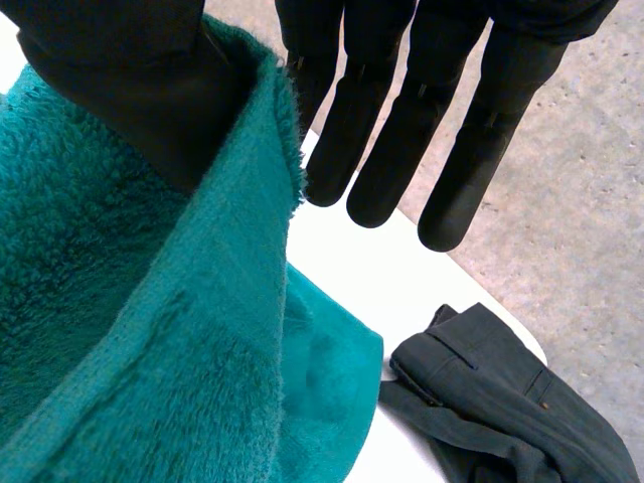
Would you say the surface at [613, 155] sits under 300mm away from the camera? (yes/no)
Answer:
no
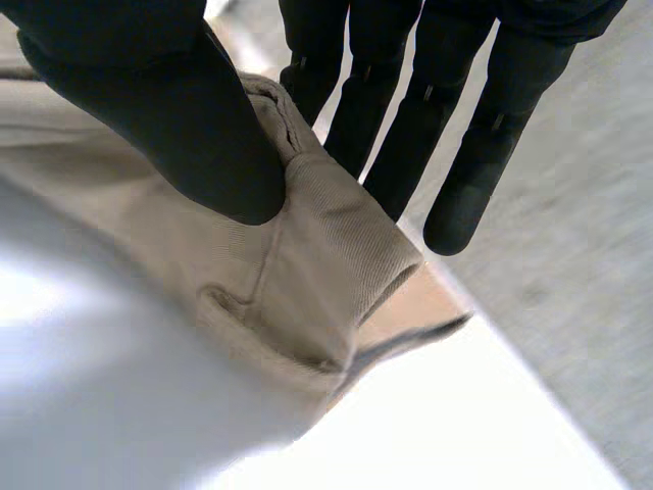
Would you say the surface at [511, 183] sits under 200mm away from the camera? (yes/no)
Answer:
no
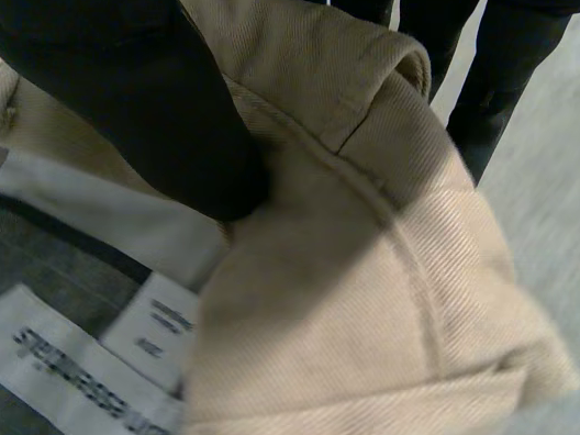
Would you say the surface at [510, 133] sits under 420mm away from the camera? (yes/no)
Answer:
no
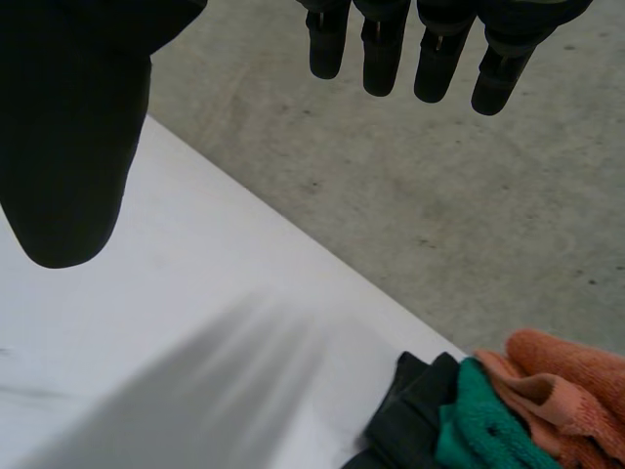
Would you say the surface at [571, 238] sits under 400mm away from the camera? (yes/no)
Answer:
no
